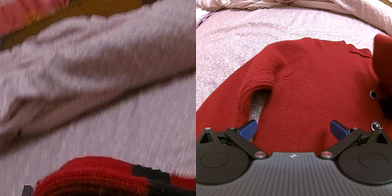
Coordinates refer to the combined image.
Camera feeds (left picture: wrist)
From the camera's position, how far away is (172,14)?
0.598 meters

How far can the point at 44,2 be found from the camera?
7.991ft

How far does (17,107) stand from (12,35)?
1981 millimetres

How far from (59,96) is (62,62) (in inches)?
3.43

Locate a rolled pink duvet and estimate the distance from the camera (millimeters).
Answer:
(103,65), 597 millimeters

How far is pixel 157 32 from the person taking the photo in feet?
1.889

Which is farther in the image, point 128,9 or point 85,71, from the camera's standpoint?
point 128,9

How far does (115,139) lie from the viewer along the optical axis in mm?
483

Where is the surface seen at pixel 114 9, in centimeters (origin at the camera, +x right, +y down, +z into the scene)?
(17.6, -79.9, 218.3)

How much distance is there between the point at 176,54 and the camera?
0.576m

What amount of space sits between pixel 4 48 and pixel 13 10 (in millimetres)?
434

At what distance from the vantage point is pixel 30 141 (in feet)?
2.081

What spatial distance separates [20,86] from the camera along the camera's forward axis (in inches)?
24.41

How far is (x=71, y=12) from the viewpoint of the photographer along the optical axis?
2.228m

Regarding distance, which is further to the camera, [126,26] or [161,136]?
[126,26]

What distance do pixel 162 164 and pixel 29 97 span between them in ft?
1.197

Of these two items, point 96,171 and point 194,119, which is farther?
point 194,119

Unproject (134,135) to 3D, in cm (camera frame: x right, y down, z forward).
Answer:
(7.0, 6.9, 46.7)
